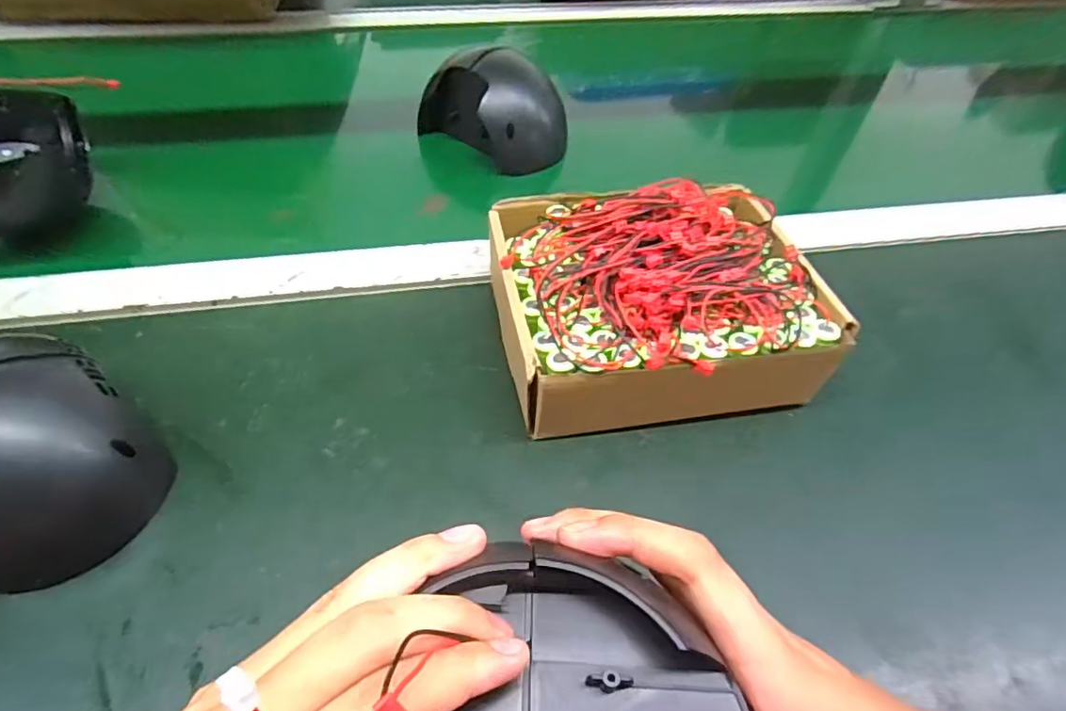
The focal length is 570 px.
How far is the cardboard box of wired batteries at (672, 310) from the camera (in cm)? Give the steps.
Opposite edges: (499, 323), (858, 323)
Actual size ≈ 19.9 cm
Size in the image = 858 - 499 = 359 px
Depth = focal length · actual size / size in the image = 570 · 19.9 / 359 = 31.6 cm
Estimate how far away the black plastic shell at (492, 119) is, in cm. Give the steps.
Opposite edges: (417, 114), (566, 114)
Actual size ≈ 12.2 cm
Size in the image = 566 - 417 = 149 px
Depth = focal length · actual size / size in the image = 570 · 12.2 / 149 = 46.7 cm
